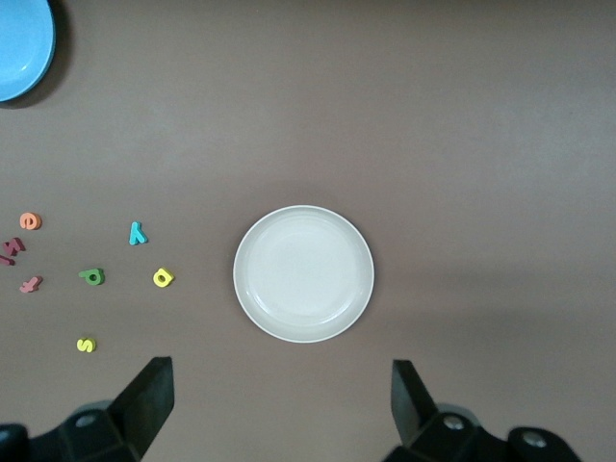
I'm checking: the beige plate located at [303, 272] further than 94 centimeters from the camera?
No
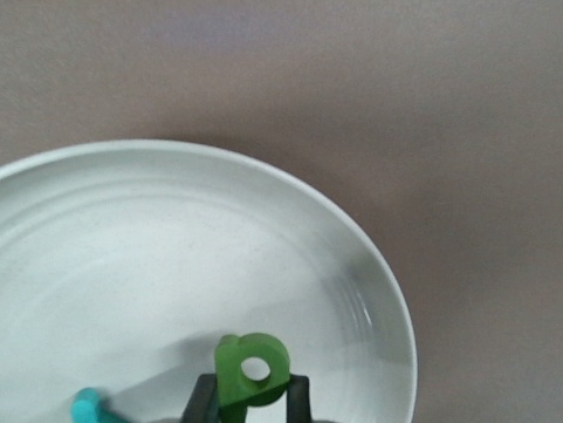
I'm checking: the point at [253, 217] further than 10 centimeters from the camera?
Yes
